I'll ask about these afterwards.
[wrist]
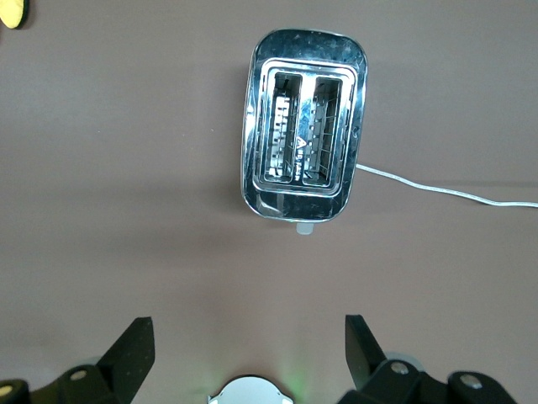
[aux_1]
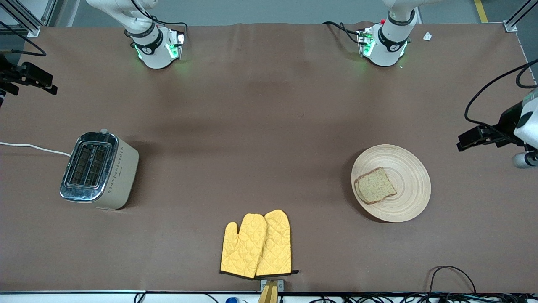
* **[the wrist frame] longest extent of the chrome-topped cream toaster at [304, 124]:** 246 mm
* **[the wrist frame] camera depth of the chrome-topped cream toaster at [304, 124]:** 425 mm
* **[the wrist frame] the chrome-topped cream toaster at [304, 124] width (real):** 155 mm
